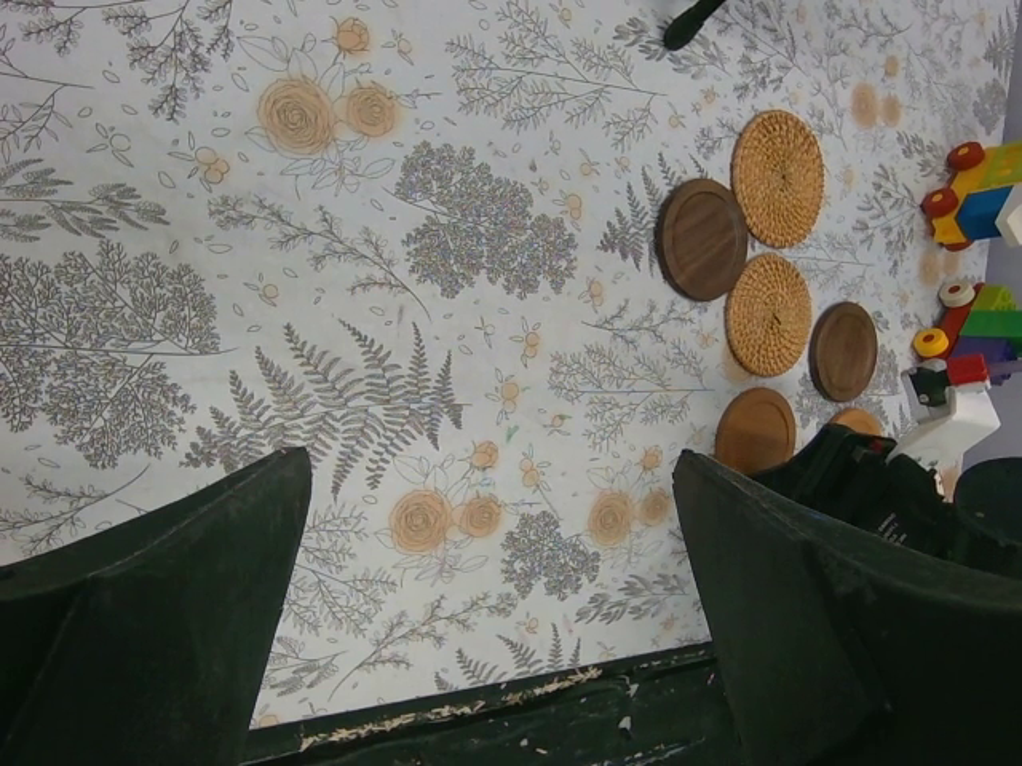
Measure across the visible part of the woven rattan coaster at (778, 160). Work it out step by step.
Real span ≈ 10.6 cm
Edge pixels: (777, 110), (777, 246)
Span in pixels = 246 − 110 = 136 px
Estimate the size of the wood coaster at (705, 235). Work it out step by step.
Real span ≈ 8.9 cm
Edge pixels: (705, 179), (705, 300)
Span in pixels = 300 − 179 = 121 px
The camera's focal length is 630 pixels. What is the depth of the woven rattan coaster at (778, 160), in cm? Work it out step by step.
Distance = focal length × real span ÷ span in pixels = 630 × 10.6 ÷ 136 = 49.1 cm
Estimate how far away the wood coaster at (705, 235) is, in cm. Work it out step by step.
Distance = focal length × real span ÷ span in pixels = 630 × 8.9 ÷ 121 = 46.3 cm
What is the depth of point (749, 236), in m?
0.494
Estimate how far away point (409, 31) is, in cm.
35.2
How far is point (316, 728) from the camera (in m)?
0.364
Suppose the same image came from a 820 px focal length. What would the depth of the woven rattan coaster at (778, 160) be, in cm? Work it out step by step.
Distance = focal length × real span ÷ span in pixels = 820 × 10.6 ÷ 136 = 63.9 cm
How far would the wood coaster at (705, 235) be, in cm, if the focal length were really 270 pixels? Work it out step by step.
Distance = focal length × real span ÷ span in pixels = 270 × 8.9 ÷ 121 = 19.9 cm
